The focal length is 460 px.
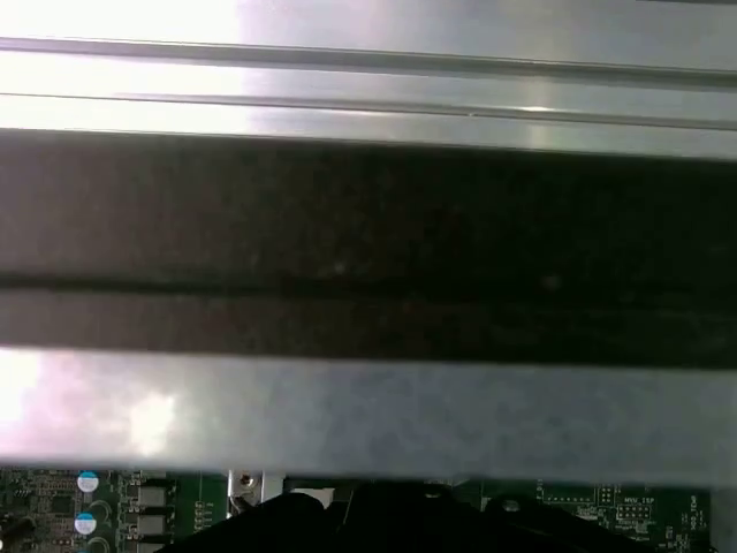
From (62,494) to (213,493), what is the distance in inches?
2.25

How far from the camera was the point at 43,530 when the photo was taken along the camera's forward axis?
0.560ft

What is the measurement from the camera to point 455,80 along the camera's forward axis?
0.641 feet

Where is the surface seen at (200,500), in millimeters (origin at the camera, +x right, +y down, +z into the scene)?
(-62, 83, 171)

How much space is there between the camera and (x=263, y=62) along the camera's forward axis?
19.7 centimetres

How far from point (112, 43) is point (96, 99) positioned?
2.5cm

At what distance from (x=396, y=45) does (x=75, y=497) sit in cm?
22.2

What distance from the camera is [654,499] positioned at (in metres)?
0.17

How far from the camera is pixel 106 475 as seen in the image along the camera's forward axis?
0.17 meters

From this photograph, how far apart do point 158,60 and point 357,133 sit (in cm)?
9.2

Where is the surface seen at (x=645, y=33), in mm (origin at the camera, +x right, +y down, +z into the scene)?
(120, -107, 195)

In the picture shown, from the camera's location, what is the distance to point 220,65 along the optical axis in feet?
0.65

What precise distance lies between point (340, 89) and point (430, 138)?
0.04 m

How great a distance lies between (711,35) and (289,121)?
7.26 inches

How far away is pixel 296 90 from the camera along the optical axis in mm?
196

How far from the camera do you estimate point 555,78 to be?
0.644 ft

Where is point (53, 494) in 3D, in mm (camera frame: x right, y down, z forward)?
(-118, 81, 171)

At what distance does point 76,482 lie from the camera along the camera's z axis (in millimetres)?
171
